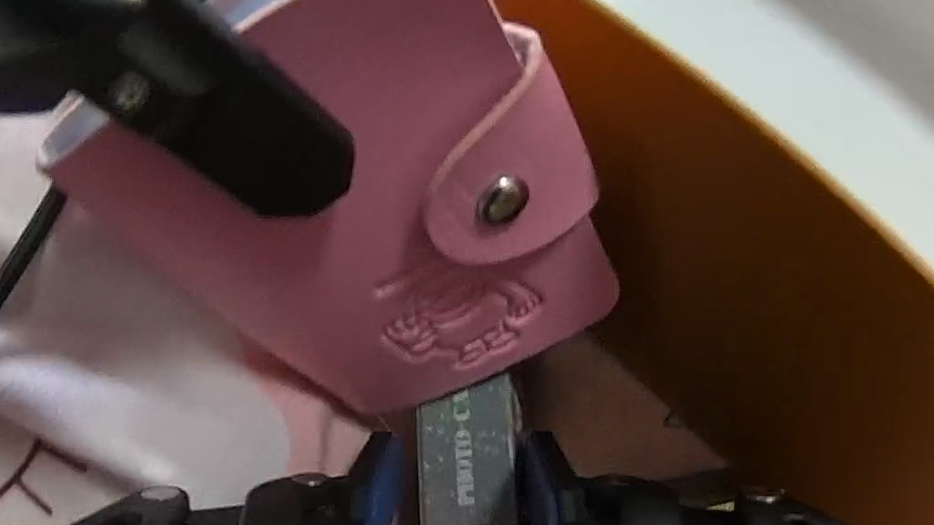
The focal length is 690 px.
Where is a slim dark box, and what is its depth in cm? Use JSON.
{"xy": [473, 495], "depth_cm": 12.1}
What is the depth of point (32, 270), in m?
0.105
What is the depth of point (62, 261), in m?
0.108
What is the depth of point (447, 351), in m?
0.134
